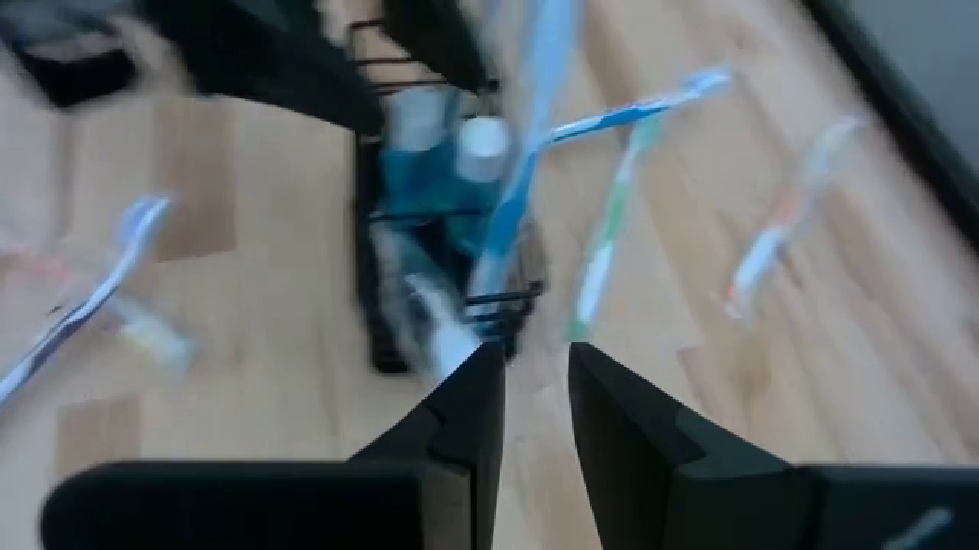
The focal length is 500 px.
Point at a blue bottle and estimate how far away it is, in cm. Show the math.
Pixel: (416, 155)
Edges: (416, 87), (416, 211)
Size in the image = 211 - 87 = 124 px
Real size ≈ 5.3 cm
Distance from the camera = focal length · real size / size in the image = 500 · 5.3 / 124 = 21.4 cm
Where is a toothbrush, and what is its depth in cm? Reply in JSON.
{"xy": [644, 138], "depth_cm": 35.6}
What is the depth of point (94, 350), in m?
0.261
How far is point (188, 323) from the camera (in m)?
0.273
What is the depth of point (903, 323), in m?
0.323
